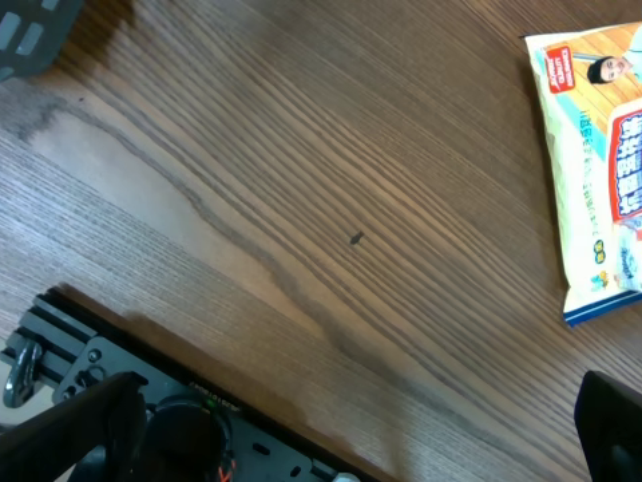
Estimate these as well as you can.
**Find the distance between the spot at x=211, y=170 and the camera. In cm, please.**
The spot at x=211, y=170 sits about 33.2 centimetres away.

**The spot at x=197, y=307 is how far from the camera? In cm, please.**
35.3 centimetres from the camera.

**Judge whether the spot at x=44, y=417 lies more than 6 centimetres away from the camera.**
yes

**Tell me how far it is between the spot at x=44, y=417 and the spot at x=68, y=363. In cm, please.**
Approximately 30.6 centimetres.

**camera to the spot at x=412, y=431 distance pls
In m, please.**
About 0.375 metres from the camera.

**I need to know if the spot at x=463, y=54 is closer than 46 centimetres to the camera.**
yes

